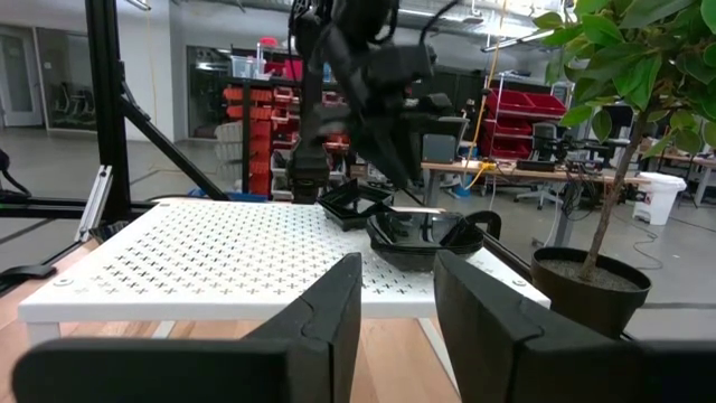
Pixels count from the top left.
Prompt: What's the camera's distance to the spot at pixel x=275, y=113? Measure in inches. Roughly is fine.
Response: 89 in

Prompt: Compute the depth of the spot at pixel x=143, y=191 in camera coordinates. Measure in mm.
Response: 2835 mm

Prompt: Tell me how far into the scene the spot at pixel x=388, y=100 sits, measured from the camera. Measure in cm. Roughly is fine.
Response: 39 cm

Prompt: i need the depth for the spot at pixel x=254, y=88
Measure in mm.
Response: 2320 mm

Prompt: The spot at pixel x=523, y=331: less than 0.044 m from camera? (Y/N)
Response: N

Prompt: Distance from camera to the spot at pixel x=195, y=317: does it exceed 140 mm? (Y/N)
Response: Y

